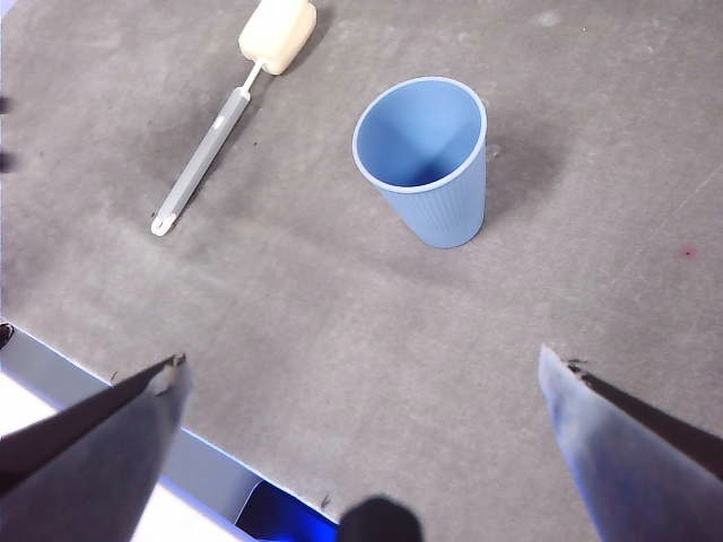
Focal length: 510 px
Prompt: How far back from the lens is pixel <385, 211>?
Response: about 41.8 cm

Prompt: Estimate the camera's range to pixel <447, 73>.
Response: about 45.4 cm

Prompt: Estimate how far from the lens pixel <66, 211> is.
Response: about 53.3 cm

Prompt: Checking: how far is pixel <215, 524> from my camera right now?
Response: about 36.0 cm

Prompt: is the camera less than 30 cm away from pixel <78, 154>
Response: no

Prompt: Which is closer: pixel <115, 439>, pixel <616, 28>?
Response: pixel <115, 439>

Prompt: How far is pixel <215, 524> located from pixel <385, 211>?
Response: about 26.4 cm

